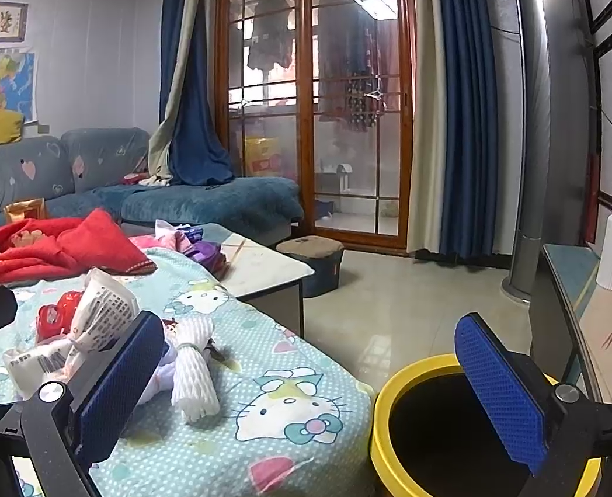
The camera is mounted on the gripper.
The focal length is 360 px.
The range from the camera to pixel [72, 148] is 241.0 cm.
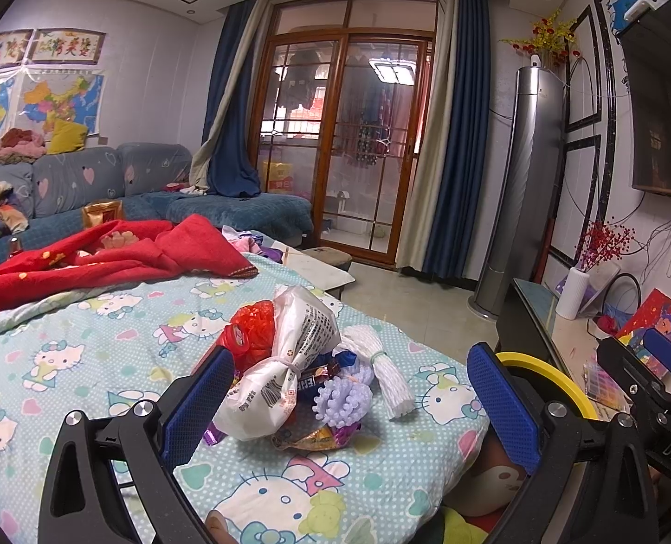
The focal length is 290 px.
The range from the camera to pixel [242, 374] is 24.1 cm.
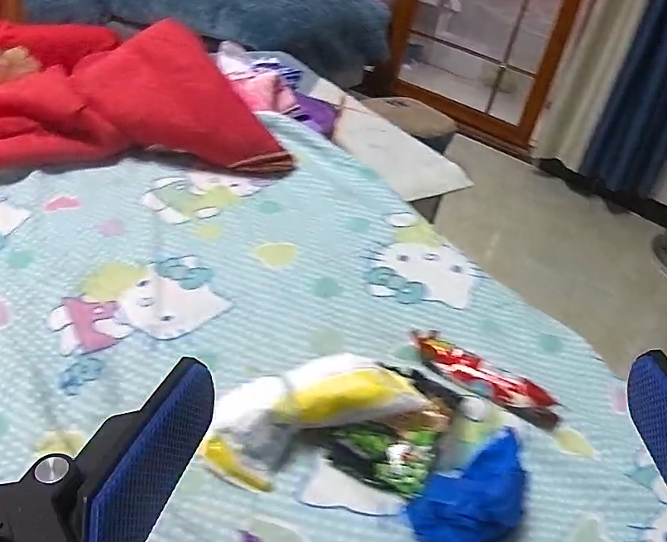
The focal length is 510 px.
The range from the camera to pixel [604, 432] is 28.7 cm.
